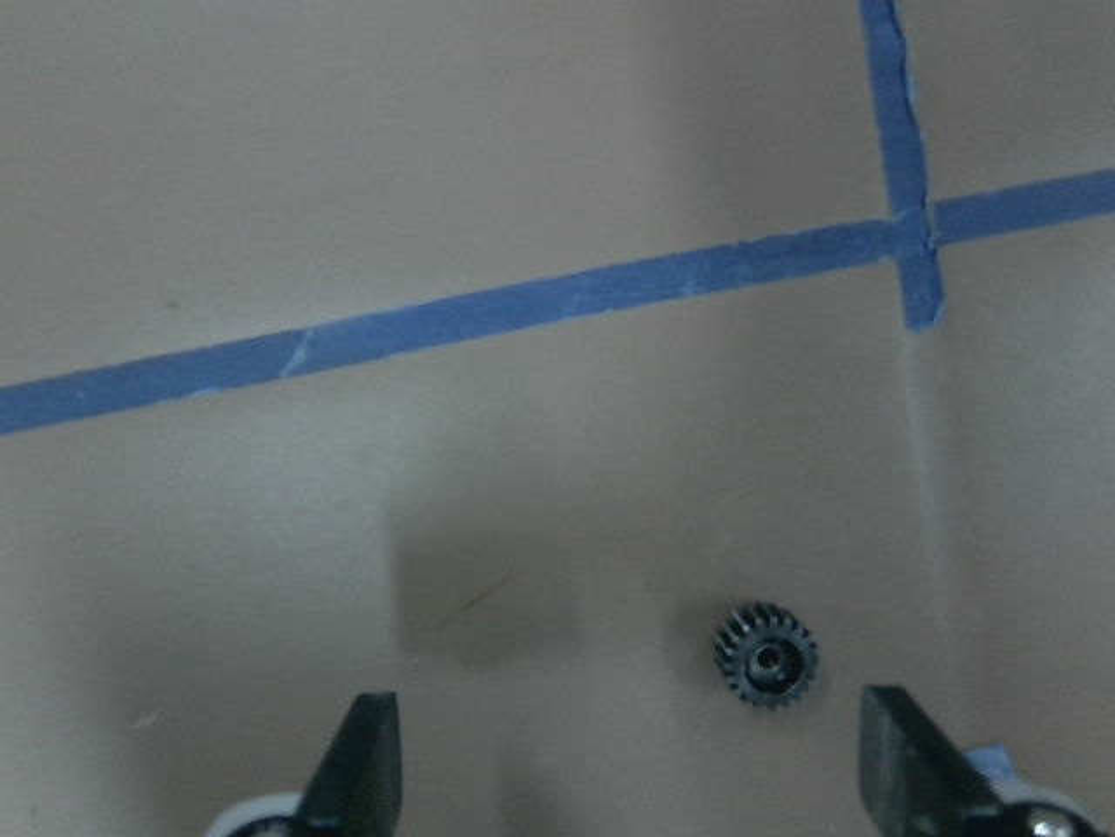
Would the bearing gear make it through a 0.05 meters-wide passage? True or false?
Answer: true
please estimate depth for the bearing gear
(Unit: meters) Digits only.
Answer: 0.186
